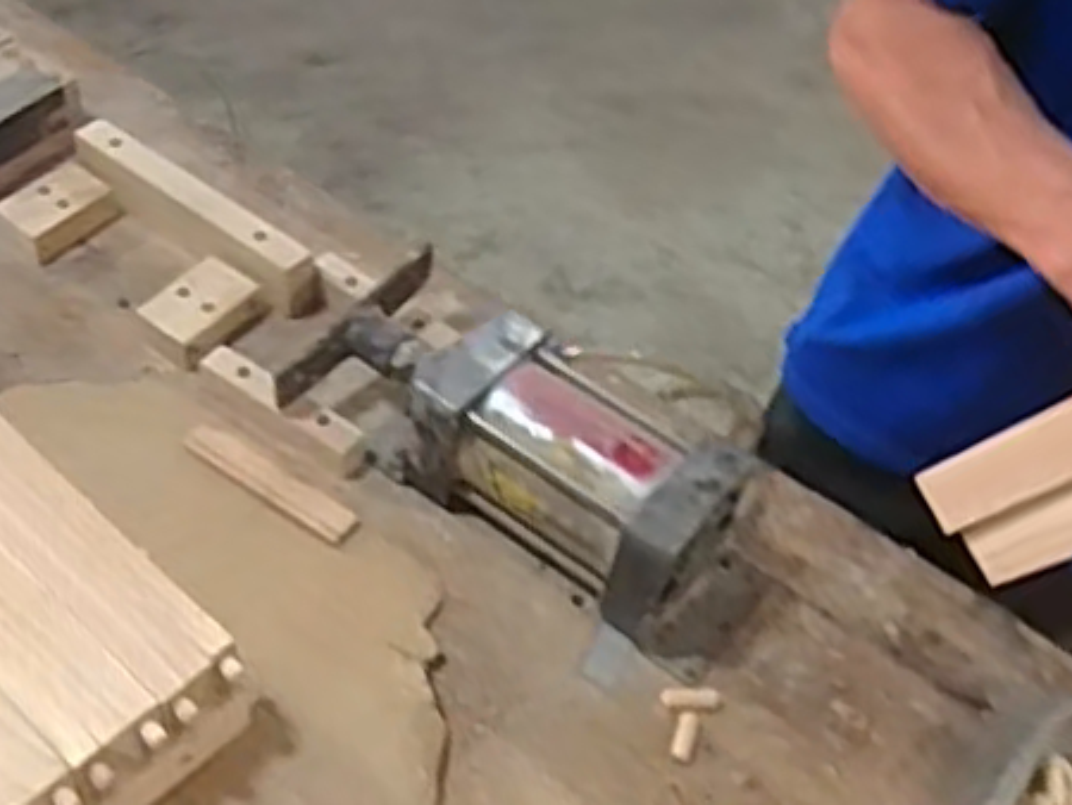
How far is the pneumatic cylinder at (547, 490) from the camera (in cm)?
83.2
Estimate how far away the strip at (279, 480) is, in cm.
84.9
